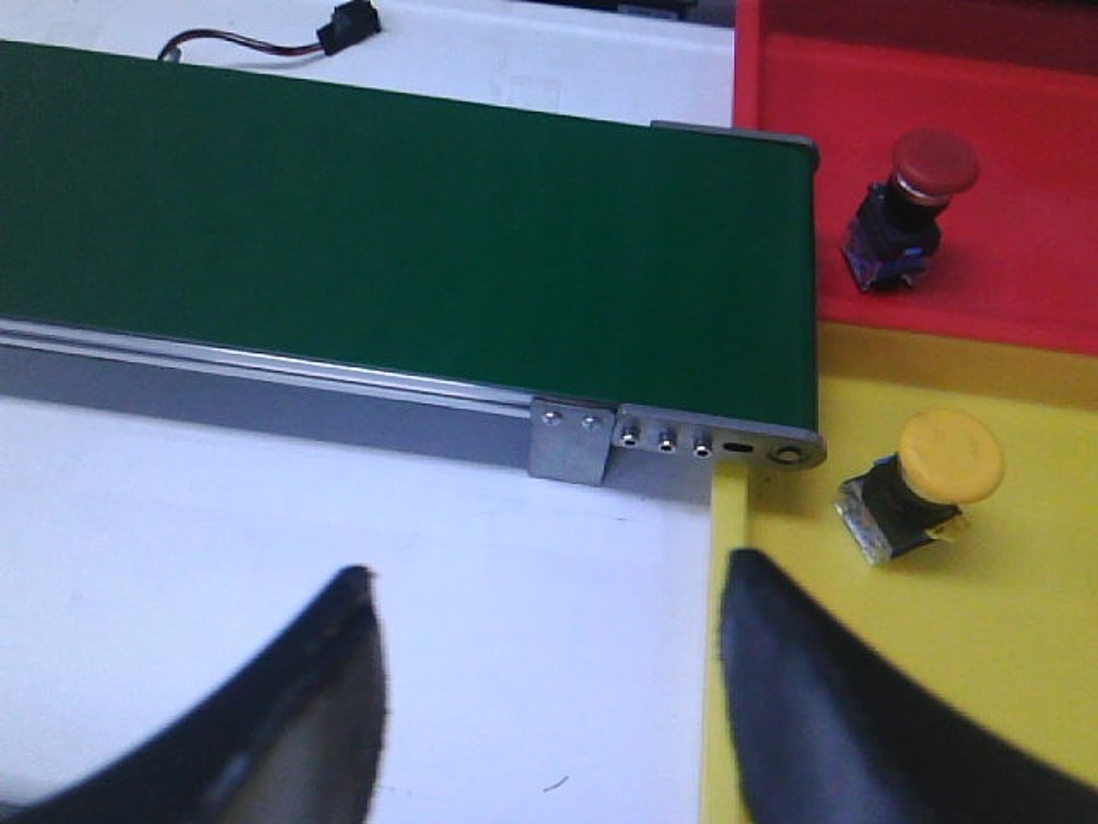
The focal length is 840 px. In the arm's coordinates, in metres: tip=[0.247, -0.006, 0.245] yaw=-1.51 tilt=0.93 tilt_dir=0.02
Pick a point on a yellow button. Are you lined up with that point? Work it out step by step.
Yellow button: pixel (951, 455)
Spot straight below the gripper: (538, 821)
Gap right in the image ≈ 0.152 m
Gap up in the image ≈ 0.112 m
Image right, in the arm's axes = (cos(yaw), sin(yaw)) = (cos(-1.51), sin(-1.51)) = (0.061, -0.998)
Image up, in the arm's axes = (-sin(yaw), cos(yaw)) = (0.998, 0.061)
Move = gap right × image right + gap up × image up = 0.152 × (0.061, -0.998) + 0.112 × (0.998, 0.061) = (0.121, -0.145) m
New position = tip + move = (0.247, -0.006) + (0.121, -0.145) = (0.368, -0.151) m
Distance to move = √(0.121² + (-0.145)²) = 0.189 m
Lined up (within 0.02 m)? 0.189 ≥ 0.02, so no
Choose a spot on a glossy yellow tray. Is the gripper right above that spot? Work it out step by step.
Glossy yellow tray: pixel (985, 617)
Spot straight below the gripper: (538, 821)
Gap right in the image ≈ 0.189 m
Gap up in the image ≈ 0.075 m
Image right, in the arm's axes = (cos(yaw), sin(yaw)) = (cos(-1.51), sin(-1.51)) = (0.061, -0.998)
Image up, in the arm's axes = (-sin(yaw), cos(yaw)) = (0.998, 0.061)
Move = gap right × image right + gap up × image up = 0.189 × (0.061, -0.998) + 0.075 × (0.998, 0.061) = (0.086, -0.184) m
New position = tip + move = (0.247, -0.006) + (0.086, -0.184) = (0.333, -0.190) m
Distance to move = √(0.086² + (-0.184)²) = 0.203 m
Lined up (within 0.02 m)? 0.203 ≥ 0.02, so no
